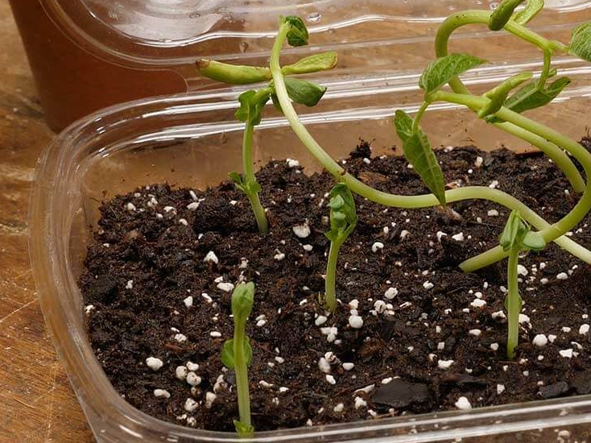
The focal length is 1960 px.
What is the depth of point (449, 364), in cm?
46.2
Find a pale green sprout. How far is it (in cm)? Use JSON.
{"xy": [240, 355], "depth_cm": 42.4}
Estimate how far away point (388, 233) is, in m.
0.506
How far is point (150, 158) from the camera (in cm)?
52.9
